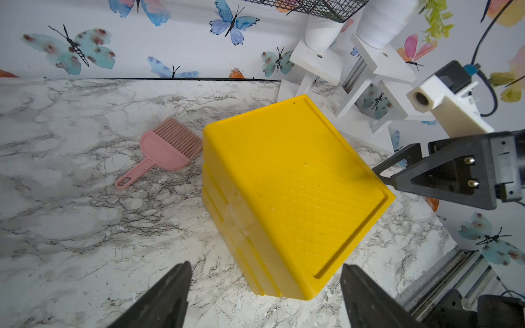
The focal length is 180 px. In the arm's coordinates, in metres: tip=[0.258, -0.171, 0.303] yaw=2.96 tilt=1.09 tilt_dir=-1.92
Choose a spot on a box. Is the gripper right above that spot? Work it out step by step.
Box: pixel (292, 184)
Going straight down, the gripper lands at: (215, 292)
Offset right in the image: about 0.055 m
Offset up in the image: about 0.092 m
Image right, in the arm's axes = (cos(yaw), sin(yaw)) = (cos(2.96), sin(2.96)) = (-0.984, 0.181)
Image up, in the arm's axes = (-sin(yaw), cos(yaw)) = (-0.181, -0.984)
Move = offset right * image right + offset up * image up = 0.055 * (-0.984, 0.181) + 0.092 * (-0.181, -0.984) = (-0.071, -0.081) m
New position = tip + move = (0.258, -0.171) + (-0.071, -0.081) = (0.187, -0.252) m
Length of the move = sqrt((-0.071)^2 + (-0.081)^2) = 0.108 m
Lined up (within 0.02 m)? 0.108 >= 0.02, so no
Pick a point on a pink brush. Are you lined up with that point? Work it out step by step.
Pink brush: pixel (168, 148)
Going straight down, the gripper lands at: (215, 292)
Offset right in the image: about -0.145 m
Offset up in the image: about 0.260 m
Image right, in the arm's axes = (cos(yaw), sin(yaw)) = (cos(2.96), sin(2.96)) = (-0.984, 0.181)
Image up, in the arm's axes = (-sin(yaw), cos(yaw)) = (-0.181, -0.984)
Move = offset right * image right + offset up * image up = -0.145 * (-0.984, 0.181) + 0.260 * (-0.181, -0.984) = (0.096, -0.282) m
New position = tip + move = (0.258, -0.171) + (0.096, -0.282) = (0.354, -0.453) m
Length of the move = sqrt(0.096^2 + (-0.282)^2) = 0.298 m
Lined up (within 0.02 m)? 0.298 >= 0.02, so no
